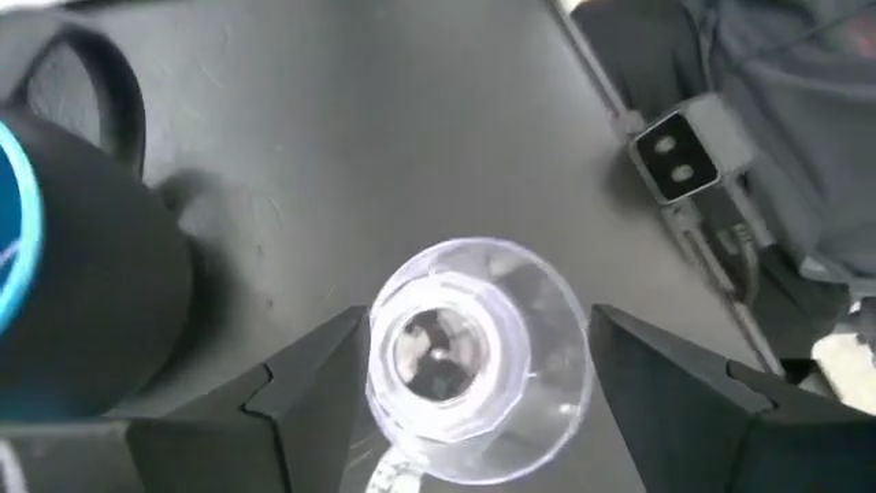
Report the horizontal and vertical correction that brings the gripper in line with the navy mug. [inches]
Move 3.9 inches left and 0.6 inches up to align with the navy mug.
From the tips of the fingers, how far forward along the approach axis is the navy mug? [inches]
0.3 inches.
